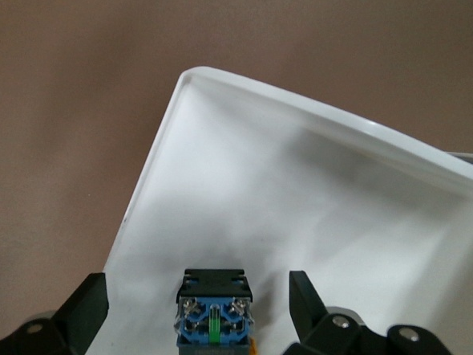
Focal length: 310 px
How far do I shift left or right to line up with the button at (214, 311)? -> Right: 0.3 in
